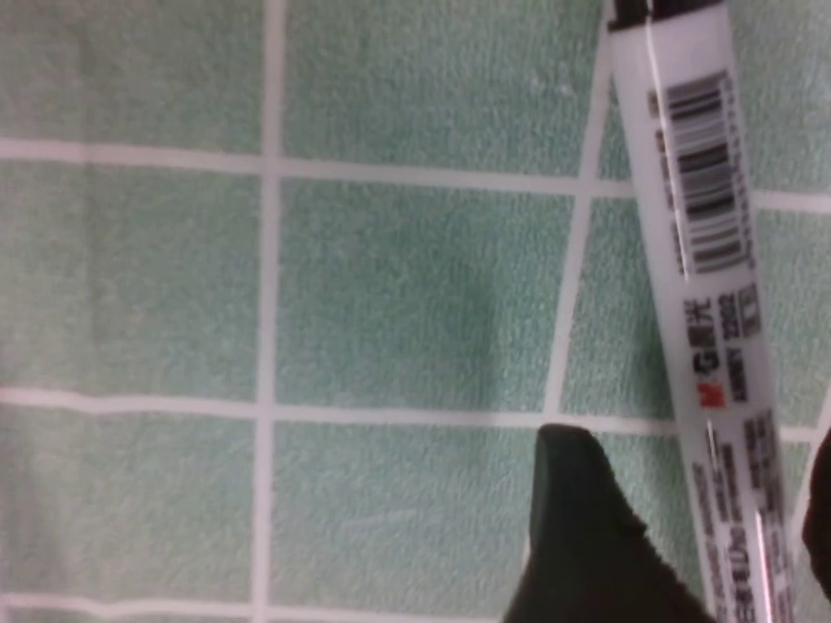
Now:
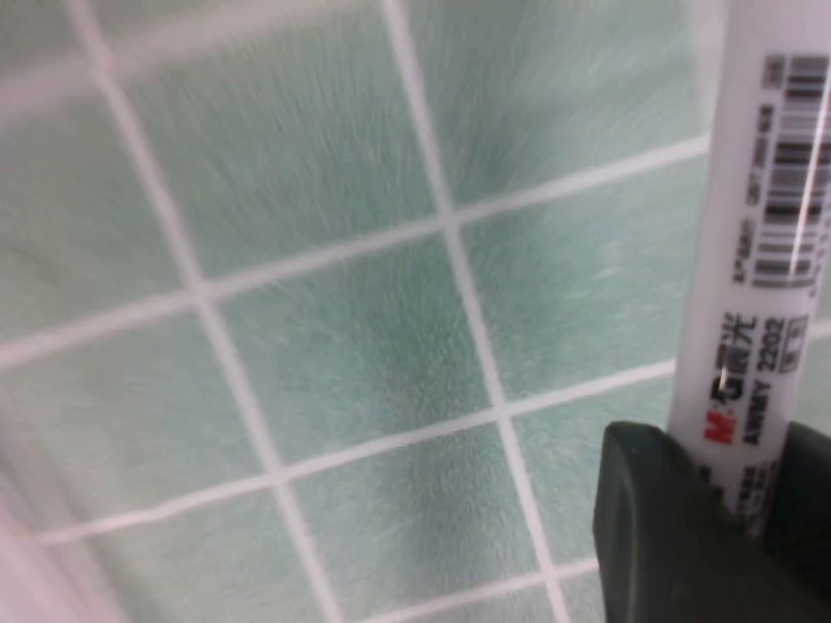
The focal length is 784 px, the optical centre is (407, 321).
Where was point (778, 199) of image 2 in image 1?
moved
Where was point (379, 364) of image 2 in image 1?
[441, 322]
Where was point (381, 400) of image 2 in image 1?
[423, 364]
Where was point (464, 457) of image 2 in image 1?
[487, 461]
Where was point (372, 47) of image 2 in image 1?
out of view
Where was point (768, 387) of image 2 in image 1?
moved
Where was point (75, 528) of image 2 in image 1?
out of view
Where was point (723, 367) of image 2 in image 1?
moved
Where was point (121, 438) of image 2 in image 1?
[93, 300]
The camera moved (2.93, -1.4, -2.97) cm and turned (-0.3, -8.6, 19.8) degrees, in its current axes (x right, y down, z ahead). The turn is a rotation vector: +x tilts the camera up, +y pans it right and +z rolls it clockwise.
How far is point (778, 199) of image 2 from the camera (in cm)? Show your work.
Same point in image 1: it moved, so can't triangulate
Depth ≈ 9.4 cm
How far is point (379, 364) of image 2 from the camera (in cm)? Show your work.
Same point in image 1: (441, 322)
Lens distortion: small
Without the rotation = (441, 322) rotated by (0.3, 8.6, -19.8) degrees = (556, 286)
Disparity in x = 556 - 379 = 177 px
Pixels from centre = 556 - 407 = 149 px
Depth = (focal length * move right - pixels from centre * move ahead) / disparity = (784 * 2.93 - 149 * (-2.97)) / 177 = (2297.12 - (-442.53)) / 177 = 2739.65 / 177 = 15.5 cm
